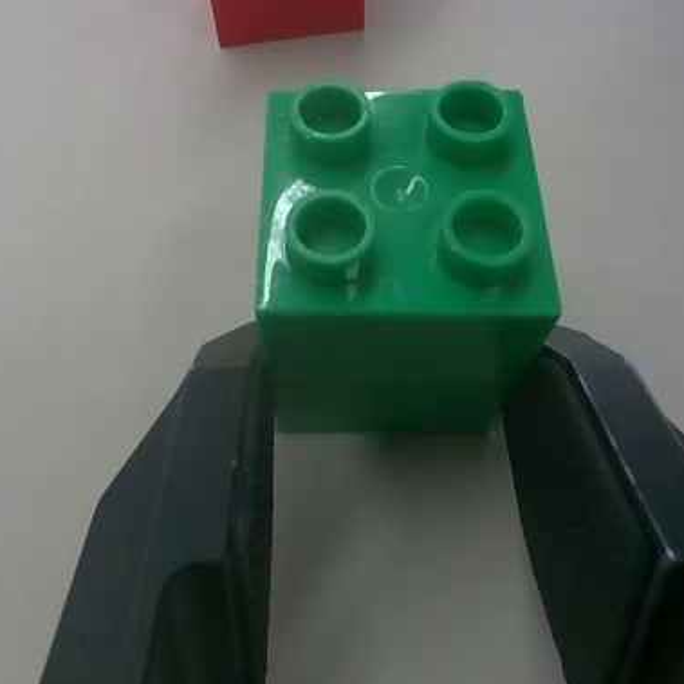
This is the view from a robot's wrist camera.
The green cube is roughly 1.3 in across.
